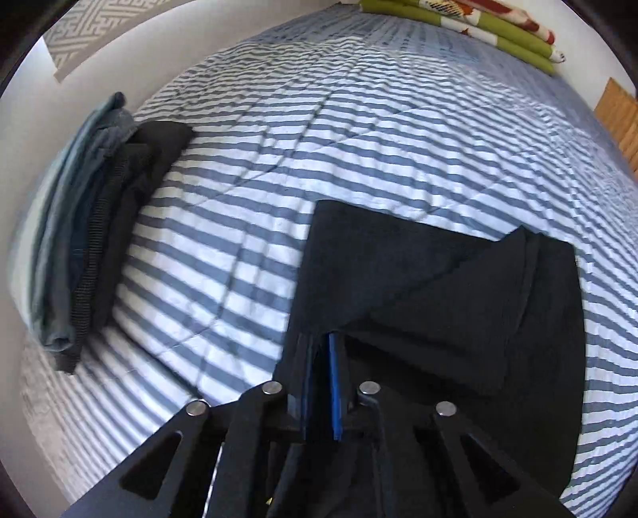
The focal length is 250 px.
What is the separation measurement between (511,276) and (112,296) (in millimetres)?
301

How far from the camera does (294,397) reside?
0.240 ft

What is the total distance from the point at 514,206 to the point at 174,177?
0.966ft

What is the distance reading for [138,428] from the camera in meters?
0.114

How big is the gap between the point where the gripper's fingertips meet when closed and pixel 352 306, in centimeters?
2.7

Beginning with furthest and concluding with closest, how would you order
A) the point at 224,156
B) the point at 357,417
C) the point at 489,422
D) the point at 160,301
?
the point at 224,156 > the point at 160,301 > the point at 489,422 > the point at 357,417

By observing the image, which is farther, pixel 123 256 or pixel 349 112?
pixel 349 112

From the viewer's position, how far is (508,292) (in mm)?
125

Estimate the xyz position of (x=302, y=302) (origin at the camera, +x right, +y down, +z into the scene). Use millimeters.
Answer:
(-10, 15, 138)

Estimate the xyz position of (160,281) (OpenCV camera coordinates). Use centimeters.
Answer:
(-11.5, 0.3, 15.1)

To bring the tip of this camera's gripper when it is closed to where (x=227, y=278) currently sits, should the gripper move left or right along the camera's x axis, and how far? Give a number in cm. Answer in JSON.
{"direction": "left", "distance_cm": 5.9}

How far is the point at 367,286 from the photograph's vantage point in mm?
139

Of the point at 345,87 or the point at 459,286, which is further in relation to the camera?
the point at 345,87

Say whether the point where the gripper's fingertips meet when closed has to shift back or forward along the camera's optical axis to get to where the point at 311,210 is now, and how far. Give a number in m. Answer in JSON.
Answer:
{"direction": "forward", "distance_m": 0.029}

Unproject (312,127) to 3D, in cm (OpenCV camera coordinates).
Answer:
(-0.8, -13.2, 19.0)

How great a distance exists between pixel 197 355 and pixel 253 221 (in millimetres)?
94

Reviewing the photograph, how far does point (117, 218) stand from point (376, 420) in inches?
10.23

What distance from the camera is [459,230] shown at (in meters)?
0.144

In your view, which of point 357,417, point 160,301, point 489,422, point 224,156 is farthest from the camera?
point 224,156

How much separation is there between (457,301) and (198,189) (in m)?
0.206

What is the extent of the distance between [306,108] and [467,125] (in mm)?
164

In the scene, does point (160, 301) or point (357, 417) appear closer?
point (357, 417)

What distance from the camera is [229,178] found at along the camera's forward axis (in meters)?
0.176

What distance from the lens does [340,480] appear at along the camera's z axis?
0.330ft

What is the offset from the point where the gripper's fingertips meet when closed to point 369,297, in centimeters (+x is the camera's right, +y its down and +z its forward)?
(2.6, -2.5, 0.7)

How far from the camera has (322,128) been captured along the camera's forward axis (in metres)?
0.188

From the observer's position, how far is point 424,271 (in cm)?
13.8
